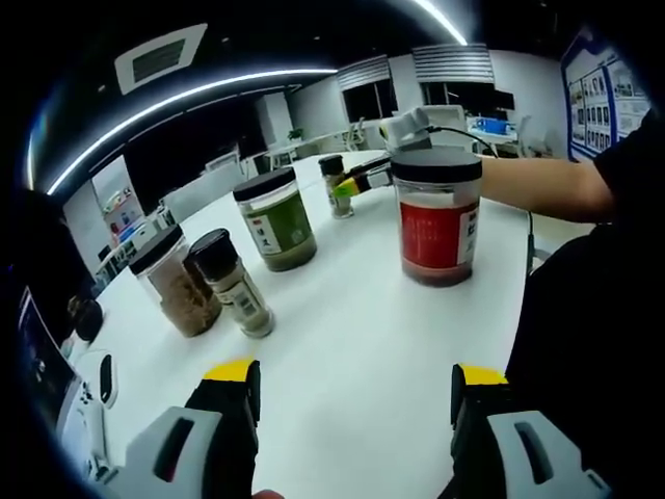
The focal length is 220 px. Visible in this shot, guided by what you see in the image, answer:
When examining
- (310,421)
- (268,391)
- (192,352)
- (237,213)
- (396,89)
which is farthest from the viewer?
(396,89)

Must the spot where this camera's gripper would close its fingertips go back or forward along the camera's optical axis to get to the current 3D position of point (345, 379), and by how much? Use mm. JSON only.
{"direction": "forward", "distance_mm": 29}

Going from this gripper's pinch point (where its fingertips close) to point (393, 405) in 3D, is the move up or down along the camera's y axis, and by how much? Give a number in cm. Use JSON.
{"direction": "down", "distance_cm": 4.7}

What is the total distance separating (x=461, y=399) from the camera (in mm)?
76

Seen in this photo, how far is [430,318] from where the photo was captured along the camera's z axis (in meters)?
0.182

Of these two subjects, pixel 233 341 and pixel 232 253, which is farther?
pixel 233 341

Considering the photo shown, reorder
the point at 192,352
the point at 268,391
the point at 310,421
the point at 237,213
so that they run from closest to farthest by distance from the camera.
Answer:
1. the point at 310,421
2. the point at 268,391
3. the point at 192,352
4. the point at 237,213

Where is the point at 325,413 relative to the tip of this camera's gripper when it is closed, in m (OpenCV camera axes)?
(-0.015, 0.055, 0.009)

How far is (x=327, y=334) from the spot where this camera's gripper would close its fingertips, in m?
0.071

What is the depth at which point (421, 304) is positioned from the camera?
0.648ft

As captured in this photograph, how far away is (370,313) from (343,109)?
18.584 ft

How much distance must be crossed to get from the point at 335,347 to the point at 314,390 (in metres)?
0.042

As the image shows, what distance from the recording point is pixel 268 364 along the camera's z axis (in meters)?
0.174

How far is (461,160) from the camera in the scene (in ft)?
0.478

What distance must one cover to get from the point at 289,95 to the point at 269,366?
7003 mm

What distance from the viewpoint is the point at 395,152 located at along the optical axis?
0.990 ft

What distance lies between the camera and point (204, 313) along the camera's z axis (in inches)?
8.50

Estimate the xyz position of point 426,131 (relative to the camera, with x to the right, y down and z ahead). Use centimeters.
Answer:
(11.7, -20.6, 27.5)

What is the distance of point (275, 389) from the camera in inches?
6.05

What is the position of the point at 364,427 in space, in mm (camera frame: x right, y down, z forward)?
(10, 109, 120)

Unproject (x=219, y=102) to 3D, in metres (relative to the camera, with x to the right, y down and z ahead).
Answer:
(-3.098, -3.900, 3.403)

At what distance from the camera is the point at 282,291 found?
0.252 m

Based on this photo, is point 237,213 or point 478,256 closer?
point 478,256

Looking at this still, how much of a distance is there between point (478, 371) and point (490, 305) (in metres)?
0.112

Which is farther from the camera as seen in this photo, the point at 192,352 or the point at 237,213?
the point at 237,213

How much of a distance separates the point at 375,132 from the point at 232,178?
385.7cm

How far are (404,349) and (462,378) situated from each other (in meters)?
0.080
